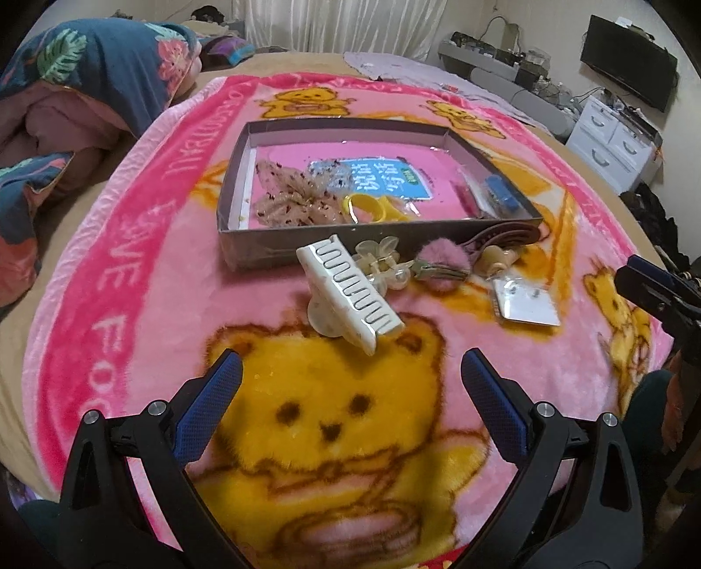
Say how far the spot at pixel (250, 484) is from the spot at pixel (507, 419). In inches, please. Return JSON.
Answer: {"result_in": 4.9}
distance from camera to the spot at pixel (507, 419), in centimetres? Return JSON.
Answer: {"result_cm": 6.7}
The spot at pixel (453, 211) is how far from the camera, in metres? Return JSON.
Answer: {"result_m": 0.266}
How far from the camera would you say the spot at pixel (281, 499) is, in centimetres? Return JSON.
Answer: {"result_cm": 10.2}
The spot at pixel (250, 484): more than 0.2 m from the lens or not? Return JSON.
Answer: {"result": false}
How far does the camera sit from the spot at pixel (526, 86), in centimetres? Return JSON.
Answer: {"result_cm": 143.6}
